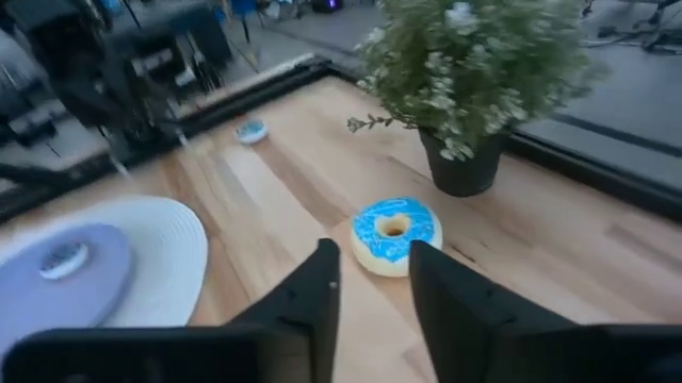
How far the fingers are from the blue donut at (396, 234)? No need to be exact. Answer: The blue donut at (396, 234) is 21 cm away.
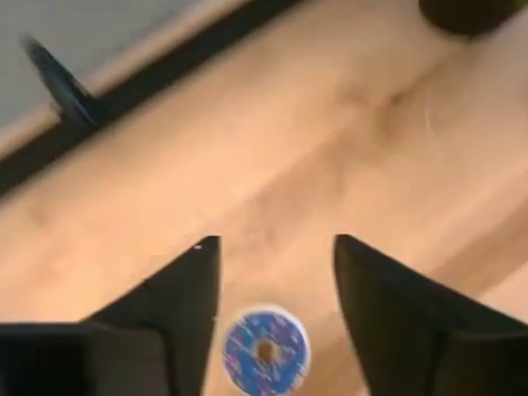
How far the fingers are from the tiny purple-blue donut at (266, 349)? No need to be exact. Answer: The tiny purple-blue donut at (266, 349) is 12 cm away.
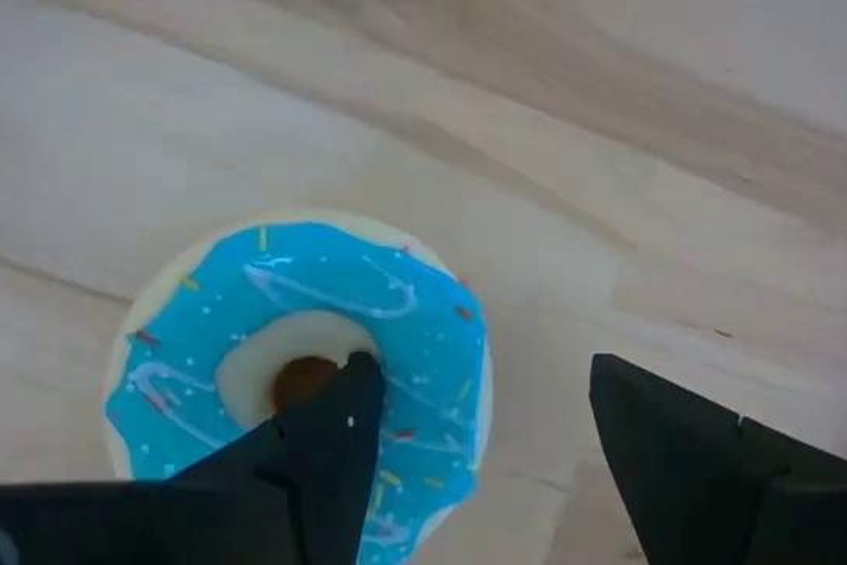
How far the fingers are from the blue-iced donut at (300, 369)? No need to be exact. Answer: The blue-iced donut at (300, 369) is 4 cm away.
